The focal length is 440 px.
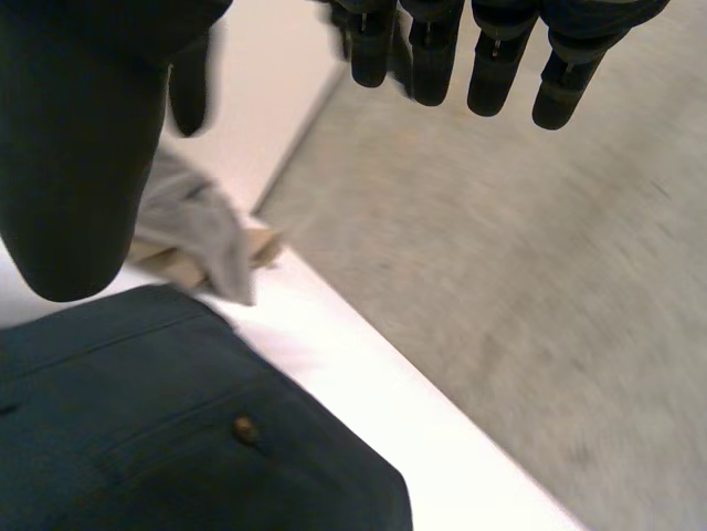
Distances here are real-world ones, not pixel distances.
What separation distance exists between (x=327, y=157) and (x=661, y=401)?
70.4 centimetres

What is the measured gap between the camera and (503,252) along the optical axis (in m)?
0.689

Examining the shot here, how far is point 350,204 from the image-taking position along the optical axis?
871mm

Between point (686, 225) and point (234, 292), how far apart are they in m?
0.589

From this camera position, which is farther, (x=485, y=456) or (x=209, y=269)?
(x=485, y=456)

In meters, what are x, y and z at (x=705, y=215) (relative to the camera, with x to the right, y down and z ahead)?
(0.457, -0.060, 0.554)

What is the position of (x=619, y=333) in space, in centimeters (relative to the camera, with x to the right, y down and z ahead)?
(36.5, 9.7, 58.5)

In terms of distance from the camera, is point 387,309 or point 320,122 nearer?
point 387,309

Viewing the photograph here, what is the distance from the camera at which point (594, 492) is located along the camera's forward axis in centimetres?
57.1

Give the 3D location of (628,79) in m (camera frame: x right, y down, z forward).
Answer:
(0.406, -0.267, 0.629)

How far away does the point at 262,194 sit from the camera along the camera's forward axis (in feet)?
3.263

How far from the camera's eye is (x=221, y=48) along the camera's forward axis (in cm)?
74.1

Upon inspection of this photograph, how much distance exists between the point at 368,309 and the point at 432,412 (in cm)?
24.9

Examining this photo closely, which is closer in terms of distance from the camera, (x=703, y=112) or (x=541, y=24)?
(x=703, y=112)

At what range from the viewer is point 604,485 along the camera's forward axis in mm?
567

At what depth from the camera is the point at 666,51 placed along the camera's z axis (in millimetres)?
607

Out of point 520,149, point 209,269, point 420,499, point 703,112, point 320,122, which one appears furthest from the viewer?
point 320,122

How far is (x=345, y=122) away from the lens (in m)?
0.913

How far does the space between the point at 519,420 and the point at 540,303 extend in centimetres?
17.5

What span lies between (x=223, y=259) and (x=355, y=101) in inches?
21.00

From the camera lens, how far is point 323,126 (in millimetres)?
945

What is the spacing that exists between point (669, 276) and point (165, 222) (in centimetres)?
62.5

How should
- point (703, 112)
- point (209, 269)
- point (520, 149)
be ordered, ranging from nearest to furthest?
point (209, 269)
point (703, 112)
point (520, 149)
